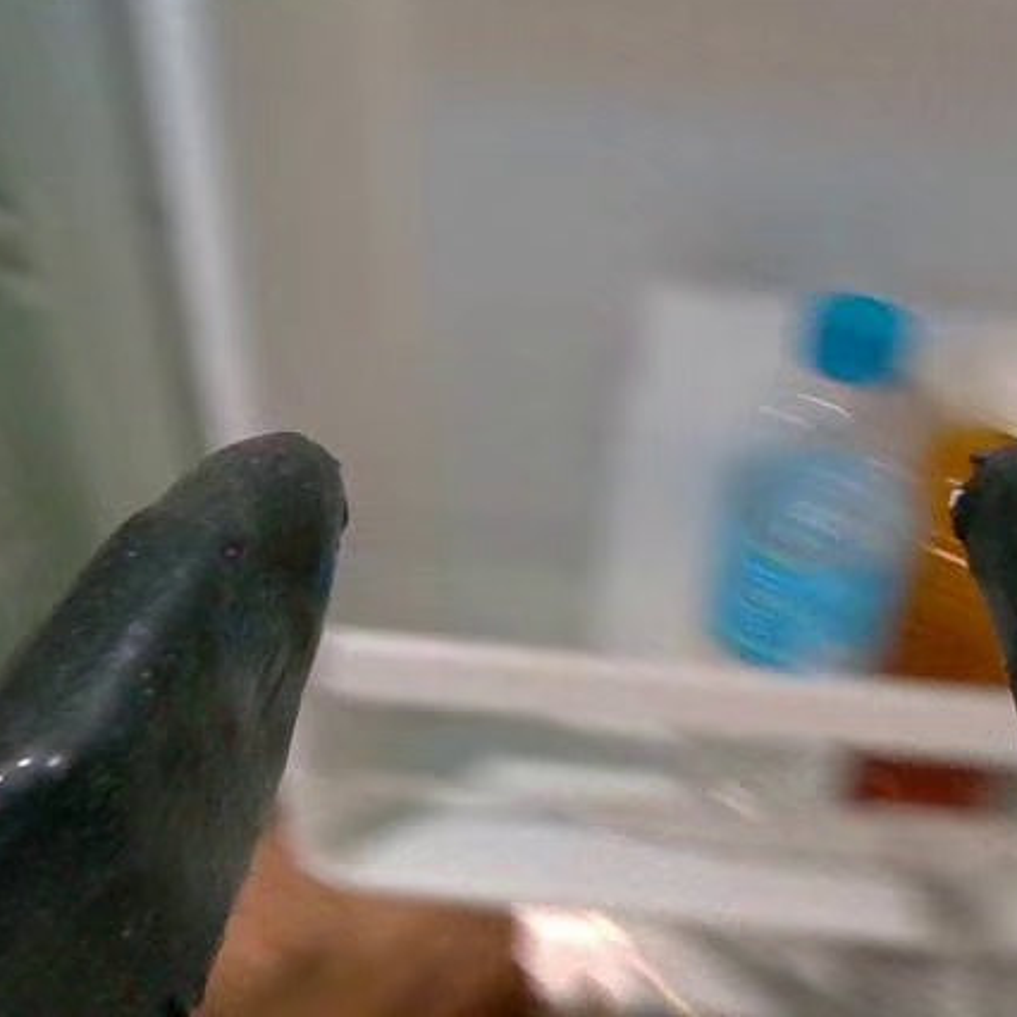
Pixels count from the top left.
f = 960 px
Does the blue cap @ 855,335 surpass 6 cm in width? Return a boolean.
false

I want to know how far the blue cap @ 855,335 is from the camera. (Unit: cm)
~26.1 cm

